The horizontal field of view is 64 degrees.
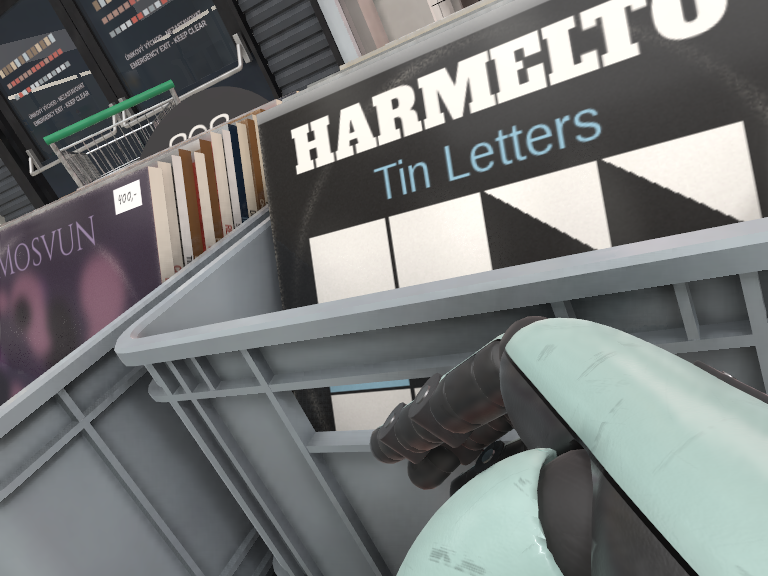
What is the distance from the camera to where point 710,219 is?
0.905 ft

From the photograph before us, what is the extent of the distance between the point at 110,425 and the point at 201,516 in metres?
0.088

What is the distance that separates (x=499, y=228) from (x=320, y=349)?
0.129 metres

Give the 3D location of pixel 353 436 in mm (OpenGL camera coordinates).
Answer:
(-14, -67, -278)

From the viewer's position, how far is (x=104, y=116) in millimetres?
2477

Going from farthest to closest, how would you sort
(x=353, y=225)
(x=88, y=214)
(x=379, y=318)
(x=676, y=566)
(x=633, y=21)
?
(x=88, y=214), (x=353, y=225), (x=633, y=21), (x=379, y=318), (x=676, y=566)

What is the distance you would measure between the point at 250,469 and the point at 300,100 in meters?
0.235

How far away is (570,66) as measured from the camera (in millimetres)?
309

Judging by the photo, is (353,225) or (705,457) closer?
(705,457)

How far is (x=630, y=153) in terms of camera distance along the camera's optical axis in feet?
0.964

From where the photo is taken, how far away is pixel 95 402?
0.346 m

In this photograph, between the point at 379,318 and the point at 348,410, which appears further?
the point at 348,410

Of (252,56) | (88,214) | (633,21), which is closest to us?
(633,21)

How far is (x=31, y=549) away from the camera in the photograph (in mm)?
309

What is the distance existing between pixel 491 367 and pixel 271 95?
3.648m

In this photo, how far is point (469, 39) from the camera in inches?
13.33

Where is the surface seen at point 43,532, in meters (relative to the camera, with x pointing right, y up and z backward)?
(-0.174, -0.125, -0.314)

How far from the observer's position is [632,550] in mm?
68

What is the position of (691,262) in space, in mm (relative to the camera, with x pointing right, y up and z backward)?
(83, 7, -166)

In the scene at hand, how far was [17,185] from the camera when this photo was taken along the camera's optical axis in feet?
16.206

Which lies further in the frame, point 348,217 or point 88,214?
point 88,214

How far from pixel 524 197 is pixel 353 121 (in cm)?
12.4

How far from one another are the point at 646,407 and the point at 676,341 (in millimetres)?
113
